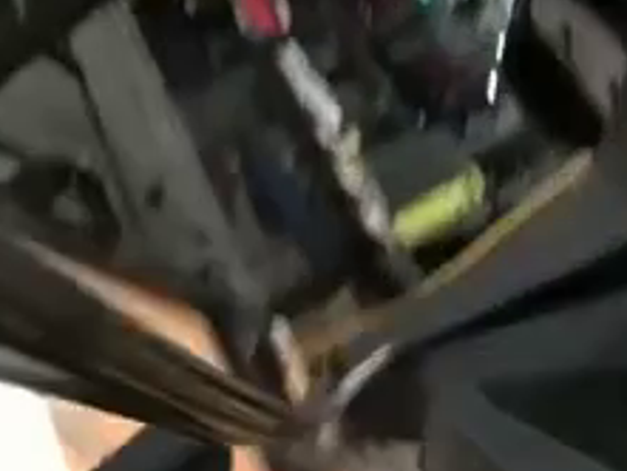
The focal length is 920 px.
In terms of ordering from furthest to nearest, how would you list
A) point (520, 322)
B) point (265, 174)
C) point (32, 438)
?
1. point (265, 174)
2. point (32, 438)
3. point (520, 322)

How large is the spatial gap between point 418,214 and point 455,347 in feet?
8.548

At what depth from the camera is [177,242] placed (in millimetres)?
3383

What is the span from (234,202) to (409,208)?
4.050 feet

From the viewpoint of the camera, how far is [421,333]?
149mm

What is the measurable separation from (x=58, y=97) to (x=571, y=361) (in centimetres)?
321.0

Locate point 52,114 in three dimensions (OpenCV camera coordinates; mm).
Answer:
(-885, -406, 3040)

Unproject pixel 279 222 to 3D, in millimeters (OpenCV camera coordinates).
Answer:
(-139, -47, 3492)

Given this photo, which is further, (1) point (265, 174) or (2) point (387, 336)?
(1) point (265, 174)

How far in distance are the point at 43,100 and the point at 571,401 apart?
3.095 m

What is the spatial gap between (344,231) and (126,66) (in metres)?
2.278

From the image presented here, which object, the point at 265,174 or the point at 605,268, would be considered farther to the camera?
the point at 265,174

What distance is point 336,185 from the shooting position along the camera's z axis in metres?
2.082

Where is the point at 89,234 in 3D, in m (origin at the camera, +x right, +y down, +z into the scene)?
(-0.138, -0.001, 0.553)

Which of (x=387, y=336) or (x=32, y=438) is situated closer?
(x=387, y=336)

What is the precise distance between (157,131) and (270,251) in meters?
0.771

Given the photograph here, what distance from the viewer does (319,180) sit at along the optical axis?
2.076 m

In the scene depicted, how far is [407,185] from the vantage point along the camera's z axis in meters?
2.849

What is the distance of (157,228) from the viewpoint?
3.317 meters

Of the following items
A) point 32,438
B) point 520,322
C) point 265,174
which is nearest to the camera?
point 520,322

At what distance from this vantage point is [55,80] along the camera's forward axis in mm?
3227

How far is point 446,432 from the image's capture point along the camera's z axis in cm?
9.0

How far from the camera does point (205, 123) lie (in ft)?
13.229
